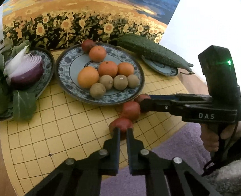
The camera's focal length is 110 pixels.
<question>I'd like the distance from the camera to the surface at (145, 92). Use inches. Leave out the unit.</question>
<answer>8.7</answer>
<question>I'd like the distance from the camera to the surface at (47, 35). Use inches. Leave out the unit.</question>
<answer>6.7</answer>
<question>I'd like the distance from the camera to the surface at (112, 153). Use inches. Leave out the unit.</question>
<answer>3.0</answer>
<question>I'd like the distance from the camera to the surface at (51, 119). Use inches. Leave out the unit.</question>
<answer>5.0</answer>
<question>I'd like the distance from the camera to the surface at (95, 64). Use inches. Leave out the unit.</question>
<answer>8.3</answer>
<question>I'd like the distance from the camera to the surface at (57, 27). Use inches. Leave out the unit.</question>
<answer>6.7</answer>
